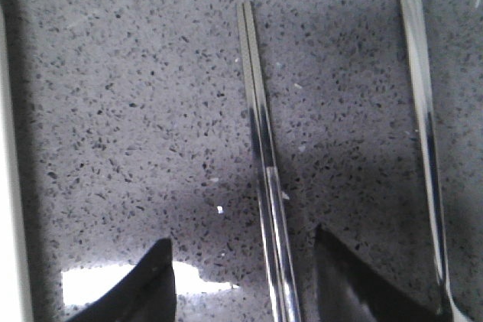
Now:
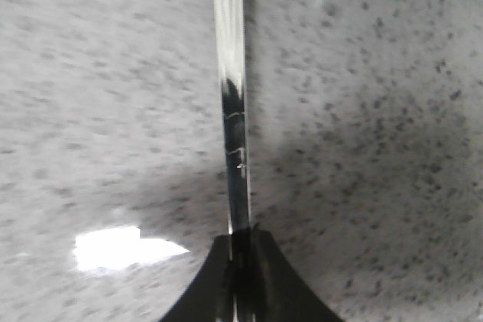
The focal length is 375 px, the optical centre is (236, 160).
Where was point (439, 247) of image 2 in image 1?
out of view
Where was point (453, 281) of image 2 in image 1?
out of view
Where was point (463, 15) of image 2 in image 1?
out of view
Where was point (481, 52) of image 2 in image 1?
out of view
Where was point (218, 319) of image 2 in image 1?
on the gripper
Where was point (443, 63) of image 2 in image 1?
out of view
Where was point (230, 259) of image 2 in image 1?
on the gripper
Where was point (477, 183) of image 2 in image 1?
out of view
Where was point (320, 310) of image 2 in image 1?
on the gripper
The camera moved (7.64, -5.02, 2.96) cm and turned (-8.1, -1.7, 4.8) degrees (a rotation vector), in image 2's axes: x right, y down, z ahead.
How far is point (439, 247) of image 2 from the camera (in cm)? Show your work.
In image 1: out of view, so can't triangulate
Depth by eye ≈ 12.4 cm
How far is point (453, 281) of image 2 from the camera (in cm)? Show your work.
In image 1: out of view, so can't triangulate
Depth by eye ≈ 12.5 cm
